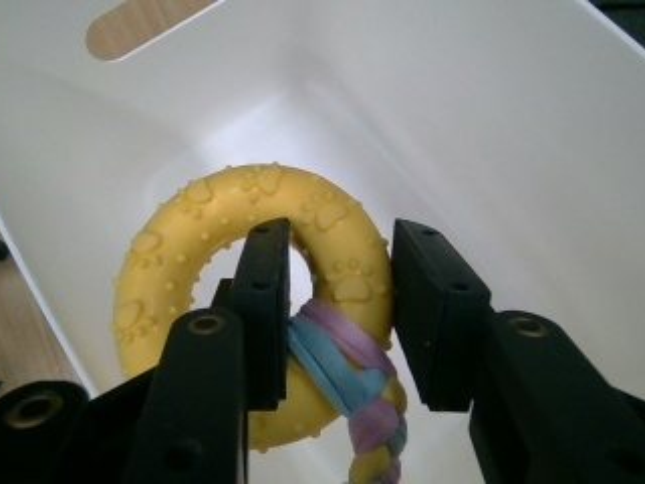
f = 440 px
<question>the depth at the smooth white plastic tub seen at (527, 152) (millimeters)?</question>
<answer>Maybe 192 mm.</answer>
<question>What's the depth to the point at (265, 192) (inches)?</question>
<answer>That's 4.1 in.</answer>
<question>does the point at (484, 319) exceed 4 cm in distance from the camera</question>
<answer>Yes</answer>
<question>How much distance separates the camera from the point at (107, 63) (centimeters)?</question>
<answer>I'd estimate 19.9 cm.</answer>
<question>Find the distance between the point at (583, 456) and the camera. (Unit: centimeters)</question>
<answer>Its depth is about 4.9 cm.</answer>
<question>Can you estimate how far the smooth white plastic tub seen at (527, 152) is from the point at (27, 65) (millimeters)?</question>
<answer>Around 211 mm, point to point.</answer>
